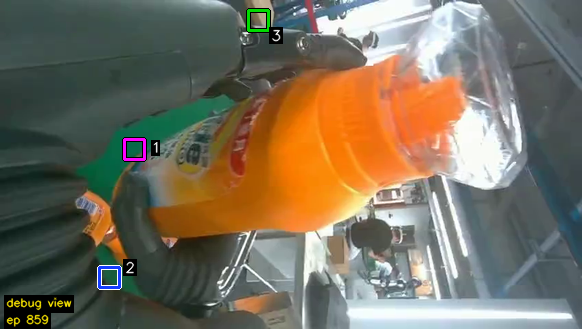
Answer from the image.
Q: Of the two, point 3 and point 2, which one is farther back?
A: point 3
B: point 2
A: A
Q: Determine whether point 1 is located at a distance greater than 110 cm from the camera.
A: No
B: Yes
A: A
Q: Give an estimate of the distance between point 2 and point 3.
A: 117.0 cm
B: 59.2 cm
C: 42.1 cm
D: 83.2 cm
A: D
